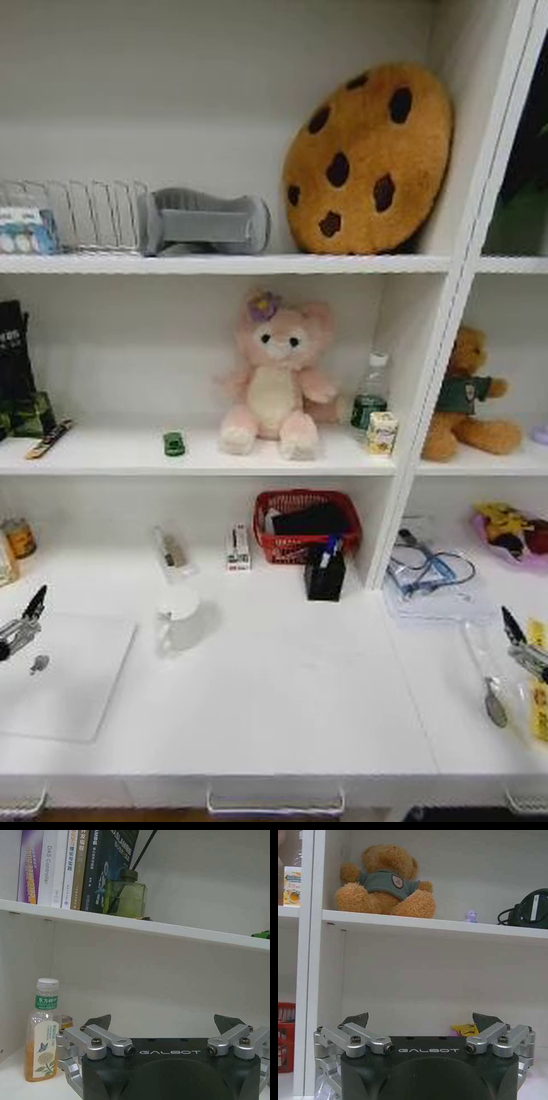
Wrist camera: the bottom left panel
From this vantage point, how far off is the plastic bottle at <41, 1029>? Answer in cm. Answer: Somewhere near 38.3 centimeters.
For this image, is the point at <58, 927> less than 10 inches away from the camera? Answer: no
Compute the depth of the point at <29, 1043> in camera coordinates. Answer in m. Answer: Roughly 0.386 meters from the viewpoint.
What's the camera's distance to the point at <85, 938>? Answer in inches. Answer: Somewhere near 22.2 inches.
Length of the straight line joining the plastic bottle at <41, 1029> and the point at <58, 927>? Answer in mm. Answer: roughly 291 millimeters
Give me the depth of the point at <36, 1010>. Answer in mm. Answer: Approximately 395 millimeters.
